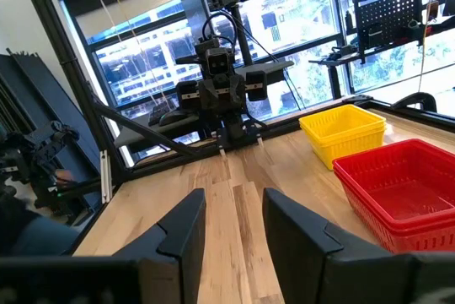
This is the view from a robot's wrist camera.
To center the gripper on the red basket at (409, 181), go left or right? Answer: right
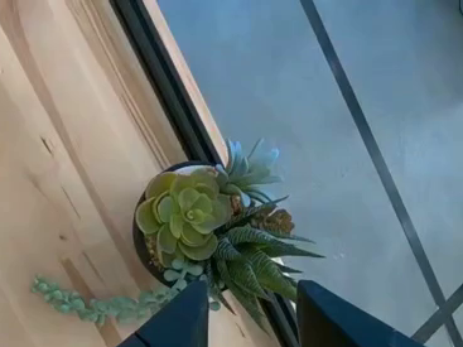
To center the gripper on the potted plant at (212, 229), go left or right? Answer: left
